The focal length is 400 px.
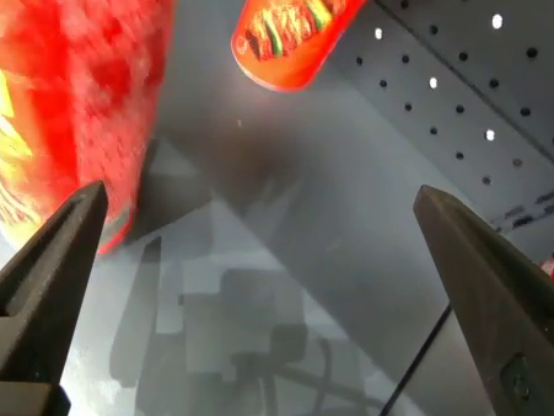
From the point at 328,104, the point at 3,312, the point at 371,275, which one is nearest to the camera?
the point at 3,312

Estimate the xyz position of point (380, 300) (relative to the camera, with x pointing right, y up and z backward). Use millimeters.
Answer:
(68, -62, -277)

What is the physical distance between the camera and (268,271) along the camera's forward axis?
251 mm

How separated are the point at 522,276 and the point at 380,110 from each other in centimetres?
28.6

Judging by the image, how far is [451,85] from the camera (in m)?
0.311

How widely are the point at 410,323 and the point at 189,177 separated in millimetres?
177

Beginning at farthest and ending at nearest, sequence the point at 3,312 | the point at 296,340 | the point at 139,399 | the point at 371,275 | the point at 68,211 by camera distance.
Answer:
1. the point at 371,275
2. the point at 296,340
3. the point at 139,399
4. the point at 68,211
5. the point at 3,312

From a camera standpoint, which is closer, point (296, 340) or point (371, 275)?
point (296, 340)

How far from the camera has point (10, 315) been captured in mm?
72

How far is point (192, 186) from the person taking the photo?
25.4cm

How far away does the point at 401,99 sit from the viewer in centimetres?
34.1

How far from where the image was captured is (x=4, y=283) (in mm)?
76

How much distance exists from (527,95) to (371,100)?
11.4 centimetres

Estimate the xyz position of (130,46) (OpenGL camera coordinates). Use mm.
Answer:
(-39, 43, -103)

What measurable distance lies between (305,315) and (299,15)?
0.187m

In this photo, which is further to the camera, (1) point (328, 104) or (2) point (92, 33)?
(1) point (328, 104)

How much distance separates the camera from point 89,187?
0.114 m

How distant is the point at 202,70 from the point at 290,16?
0.079 m

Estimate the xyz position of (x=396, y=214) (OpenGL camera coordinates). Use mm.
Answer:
(90, -6, -317)

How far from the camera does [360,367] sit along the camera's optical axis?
9.82 inches

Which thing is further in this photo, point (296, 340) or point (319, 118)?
point (319, 118)

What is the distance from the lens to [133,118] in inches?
4.98

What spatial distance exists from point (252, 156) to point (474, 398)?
8.56 inches
